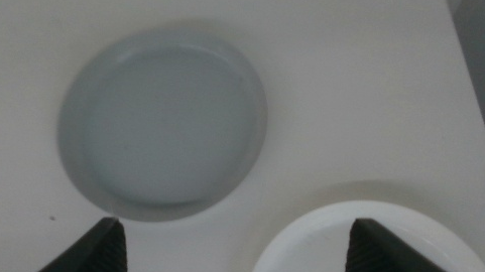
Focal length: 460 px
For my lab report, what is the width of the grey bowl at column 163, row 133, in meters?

0.192 meters

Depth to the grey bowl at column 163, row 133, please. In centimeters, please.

41.5 centimeters

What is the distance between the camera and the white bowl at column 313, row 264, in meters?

0.365 meters

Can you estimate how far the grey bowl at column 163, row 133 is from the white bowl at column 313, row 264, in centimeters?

17.0 centimeters

